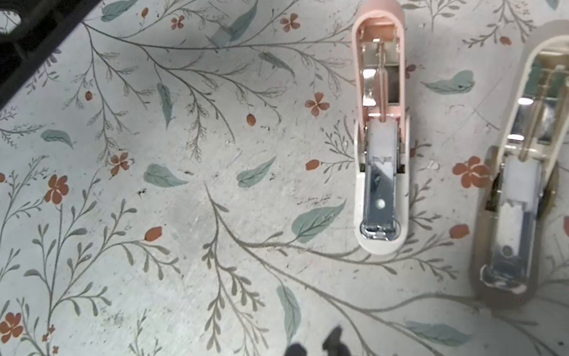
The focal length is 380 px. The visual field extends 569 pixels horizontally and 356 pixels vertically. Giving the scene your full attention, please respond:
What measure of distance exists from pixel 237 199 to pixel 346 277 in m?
0.074

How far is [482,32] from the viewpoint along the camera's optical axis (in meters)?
0.206

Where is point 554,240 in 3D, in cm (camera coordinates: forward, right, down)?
(16.8, 12.6, 2.7)

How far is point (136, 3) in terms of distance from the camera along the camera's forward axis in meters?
0.296

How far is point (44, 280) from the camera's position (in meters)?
0.245

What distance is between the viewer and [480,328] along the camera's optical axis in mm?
168

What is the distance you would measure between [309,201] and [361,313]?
0.196 feet

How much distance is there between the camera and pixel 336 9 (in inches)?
9.46

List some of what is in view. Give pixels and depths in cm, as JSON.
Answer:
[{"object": "beige stapler", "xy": [521, 170], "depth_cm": 15.6}]

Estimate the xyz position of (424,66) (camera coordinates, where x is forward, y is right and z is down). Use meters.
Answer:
(0.211, 0.082, -0.061)

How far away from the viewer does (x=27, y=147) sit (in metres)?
0.283

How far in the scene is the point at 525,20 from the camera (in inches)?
7.88

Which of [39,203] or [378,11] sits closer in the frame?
[378,11]

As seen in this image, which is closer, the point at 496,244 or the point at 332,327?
the point at 496,244

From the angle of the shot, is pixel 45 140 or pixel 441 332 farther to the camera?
pixel 45 140

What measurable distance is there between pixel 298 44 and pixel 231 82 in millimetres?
49

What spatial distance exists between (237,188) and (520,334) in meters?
0.156

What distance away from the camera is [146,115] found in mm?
260
